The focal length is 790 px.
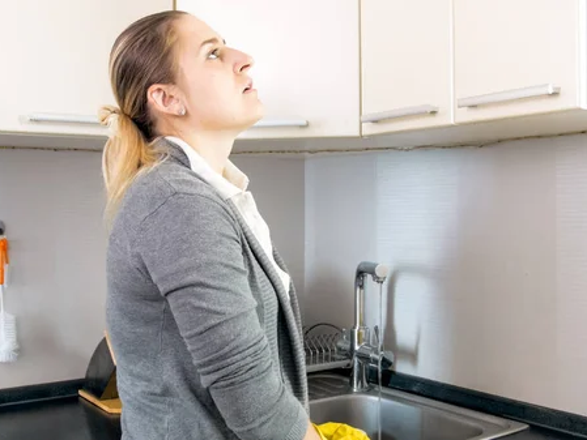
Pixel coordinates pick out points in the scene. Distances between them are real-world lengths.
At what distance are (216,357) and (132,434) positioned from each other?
0.22 meters

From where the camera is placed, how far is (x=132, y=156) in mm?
1045

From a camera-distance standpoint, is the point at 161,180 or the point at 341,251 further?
the point at 341,251

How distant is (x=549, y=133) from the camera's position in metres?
1.60

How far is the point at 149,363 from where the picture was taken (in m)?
0.96

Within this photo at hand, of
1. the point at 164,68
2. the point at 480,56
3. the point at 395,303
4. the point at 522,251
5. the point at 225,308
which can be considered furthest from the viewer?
the point at 395,303

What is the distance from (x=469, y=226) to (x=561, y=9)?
0.68 m

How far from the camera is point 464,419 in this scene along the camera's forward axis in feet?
5.69

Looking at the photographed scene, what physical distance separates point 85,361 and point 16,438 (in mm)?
366

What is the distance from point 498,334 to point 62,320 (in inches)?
40.6

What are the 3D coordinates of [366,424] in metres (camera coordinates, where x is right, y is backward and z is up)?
(0.18, -1.91, -0.49)

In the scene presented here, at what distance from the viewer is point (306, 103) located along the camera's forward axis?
1.64 metres

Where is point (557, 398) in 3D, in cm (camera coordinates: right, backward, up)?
(54, -163, -37)

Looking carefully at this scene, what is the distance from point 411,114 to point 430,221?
50 cm

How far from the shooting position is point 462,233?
1.83 m

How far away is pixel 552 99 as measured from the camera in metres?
1.24

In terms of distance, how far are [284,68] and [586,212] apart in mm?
671

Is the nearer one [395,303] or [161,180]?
[161,180]

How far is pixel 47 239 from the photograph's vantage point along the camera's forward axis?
190 centimetres

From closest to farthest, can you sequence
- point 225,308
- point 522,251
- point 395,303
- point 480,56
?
point 225,308 < point 480,56 < point 522,251 < point 395,303

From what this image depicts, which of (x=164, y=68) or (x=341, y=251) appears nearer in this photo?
(x=164, y=68)

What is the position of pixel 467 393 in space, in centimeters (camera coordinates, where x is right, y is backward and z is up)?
(40, -182, -40)

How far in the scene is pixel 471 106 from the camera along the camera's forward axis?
137cm
